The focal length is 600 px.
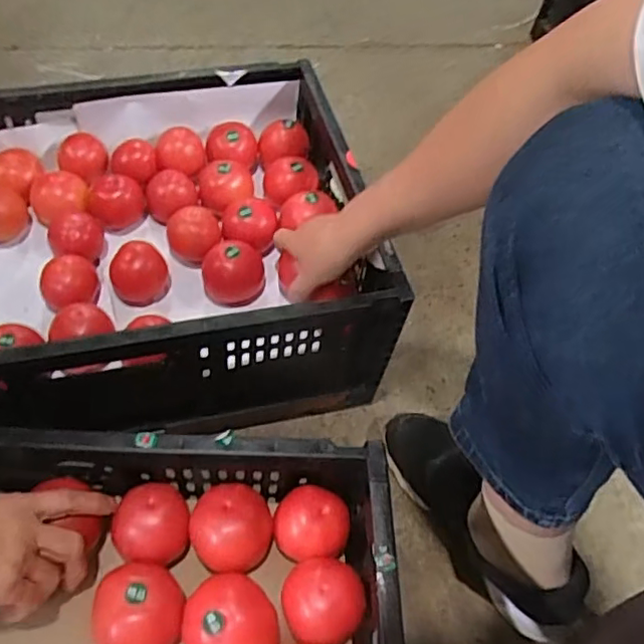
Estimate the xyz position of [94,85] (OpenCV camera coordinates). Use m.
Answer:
(-0.289, -0.300, 0.741)

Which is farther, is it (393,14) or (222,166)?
(393,14)

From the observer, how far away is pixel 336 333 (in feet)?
2.023

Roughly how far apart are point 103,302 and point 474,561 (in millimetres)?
488

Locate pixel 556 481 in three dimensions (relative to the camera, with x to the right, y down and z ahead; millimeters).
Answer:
(169, 117, 458)

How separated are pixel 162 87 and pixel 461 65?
2.410 ft

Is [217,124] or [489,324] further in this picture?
[217,124]

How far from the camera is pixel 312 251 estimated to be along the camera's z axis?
0.589m

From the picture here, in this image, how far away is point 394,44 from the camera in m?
1.292

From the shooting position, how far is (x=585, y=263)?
1.010 ft

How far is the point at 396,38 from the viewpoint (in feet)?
4.267

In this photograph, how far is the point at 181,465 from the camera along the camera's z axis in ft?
1.599

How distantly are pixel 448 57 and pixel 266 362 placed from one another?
0.929 metres

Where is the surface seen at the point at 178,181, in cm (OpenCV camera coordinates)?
(-17.9, -17.4, 73.0)

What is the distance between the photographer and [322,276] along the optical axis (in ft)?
1.970

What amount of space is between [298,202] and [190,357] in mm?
257

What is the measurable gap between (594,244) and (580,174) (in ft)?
0.115

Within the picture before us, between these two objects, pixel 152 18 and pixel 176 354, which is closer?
pixel 176 354

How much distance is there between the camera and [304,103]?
820mm

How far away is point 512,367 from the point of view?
0.372 metres

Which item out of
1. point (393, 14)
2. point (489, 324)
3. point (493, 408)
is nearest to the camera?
point (489, 324)

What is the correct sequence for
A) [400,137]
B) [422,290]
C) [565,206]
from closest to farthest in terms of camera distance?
1. [565,206]
2. [422,290]
3. [400,137]

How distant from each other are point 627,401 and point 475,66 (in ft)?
3.661
